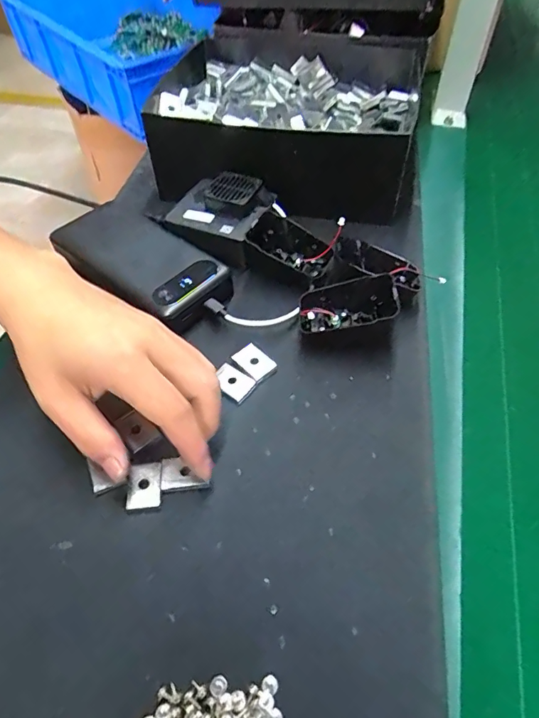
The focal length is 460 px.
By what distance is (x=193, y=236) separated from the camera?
1.273 ft

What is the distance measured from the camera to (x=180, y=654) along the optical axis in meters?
0.22

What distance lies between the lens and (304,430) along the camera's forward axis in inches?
11.70

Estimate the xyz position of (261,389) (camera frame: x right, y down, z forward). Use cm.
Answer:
(-0.6, 2.1, 31.7)

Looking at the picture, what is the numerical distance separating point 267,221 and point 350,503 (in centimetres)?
23.3

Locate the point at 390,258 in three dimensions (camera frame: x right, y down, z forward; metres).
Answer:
(0.098, -0.082, 0.372)

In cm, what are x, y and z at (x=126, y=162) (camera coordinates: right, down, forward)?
(-33.5, -46.2, 107.6)

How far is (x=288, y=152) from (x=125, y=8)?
1262mm

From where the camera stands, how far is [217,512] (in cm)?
26.6

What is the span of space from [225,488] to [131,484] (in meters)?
0.06

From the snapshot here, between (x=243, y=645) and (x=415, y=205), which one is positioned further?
(x=415, y=205)

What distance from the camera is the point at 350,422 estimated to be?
0.30 metres

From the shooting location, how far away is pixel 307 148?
1.255 feet

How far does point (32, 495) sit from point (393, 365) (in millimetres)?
249

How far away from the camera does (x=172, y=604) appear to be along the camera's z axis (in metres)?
0.23

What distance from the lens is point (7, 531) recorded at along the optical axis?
0.26 metres

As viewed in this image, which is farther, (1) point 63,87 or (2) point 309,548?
(1) point 63,87

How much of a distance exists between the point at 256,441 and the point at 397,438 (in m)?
0.09

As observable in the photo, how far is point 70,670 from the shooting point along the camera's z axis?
0.718 feet

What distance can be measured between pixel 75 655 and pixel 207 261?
0.869 feet

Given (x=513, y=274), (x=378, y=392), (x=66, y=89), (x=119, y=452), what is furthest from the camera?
(x=66, y=89)

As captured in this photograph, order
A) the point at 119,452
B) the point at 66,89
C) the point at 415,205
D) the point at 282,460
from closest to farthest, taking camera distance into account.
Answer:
the point at 119,452 → the point at 282,460 → the point at 415,205 → the point at 66,89

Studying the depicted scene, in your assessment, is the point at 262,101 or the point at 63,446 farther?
the point at 262,101
